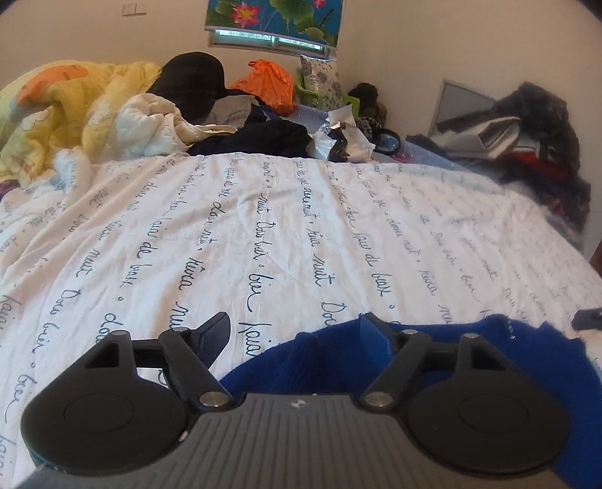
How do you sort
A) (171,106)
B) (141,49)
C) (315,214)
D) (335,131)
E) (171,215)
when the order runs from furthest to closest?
(141,49) > (335,131) > (171,106) > (315,214) > (171,215)

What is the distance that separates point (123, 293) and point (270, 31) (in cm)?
227.9

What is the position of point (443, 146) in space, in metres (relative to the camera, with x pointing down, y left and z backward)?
(-0.725, -1.026, -1.644)

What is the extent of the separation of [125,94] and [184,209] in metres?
0.437

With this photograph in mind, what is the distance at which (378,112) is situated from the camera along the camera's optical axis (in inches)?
93.25

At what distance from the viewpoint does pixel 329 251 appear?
0.325m

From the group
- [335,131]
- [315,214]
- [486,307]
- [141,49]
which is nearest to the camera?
[486,307]

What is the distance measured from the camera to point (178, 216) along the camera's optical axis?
0.332m

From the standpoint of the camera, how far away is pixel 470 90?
5.412ft

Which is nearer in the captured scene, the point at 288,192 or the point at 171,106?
the point at 288,192

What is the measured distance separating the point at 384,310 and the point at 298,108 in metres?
1.259

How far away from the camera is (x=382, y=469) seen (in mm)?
38

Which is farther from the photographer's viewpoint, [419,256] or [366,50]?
[366,50]

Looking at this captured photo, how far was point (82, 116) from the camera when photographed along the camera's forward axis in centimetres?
47.2

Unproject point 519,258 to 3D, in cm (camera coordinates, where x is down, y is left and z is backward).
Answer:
(1.3, -40.3, -38.5)

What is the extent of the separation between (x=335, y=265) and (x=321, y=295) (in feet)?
0.167

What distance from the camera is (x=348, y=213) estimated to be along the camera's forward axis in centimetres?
41.1

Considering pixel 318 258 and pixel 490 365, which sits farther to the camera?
pixel 318 258

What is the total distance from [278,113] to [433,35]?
1875 millimetres

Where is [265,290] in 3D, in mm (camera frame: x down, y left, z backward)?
(38, 28, -262)

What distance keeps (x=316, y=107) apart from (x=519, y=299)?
214.5 centimetres

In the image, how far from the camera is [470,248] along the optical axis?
1.250ft

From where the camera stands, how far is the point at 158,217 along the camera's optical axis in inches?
13.29
